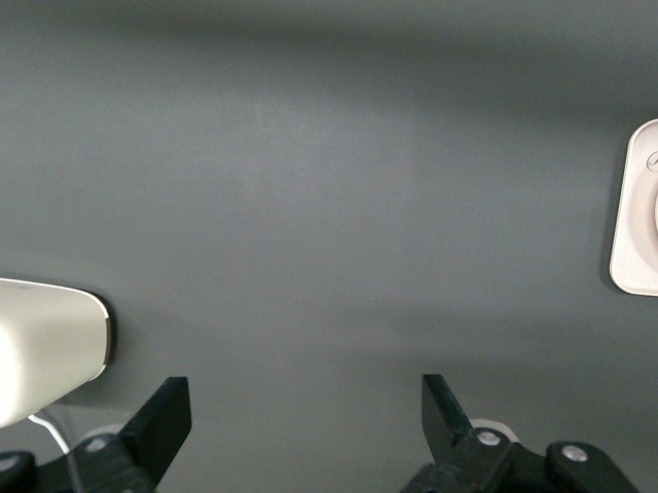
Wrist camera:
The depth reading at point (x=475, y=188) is 517 millimetres.
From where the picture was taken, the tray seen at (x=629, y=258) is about 505 millimetres away.
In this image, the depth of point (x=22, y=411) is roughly 431 millimetres.
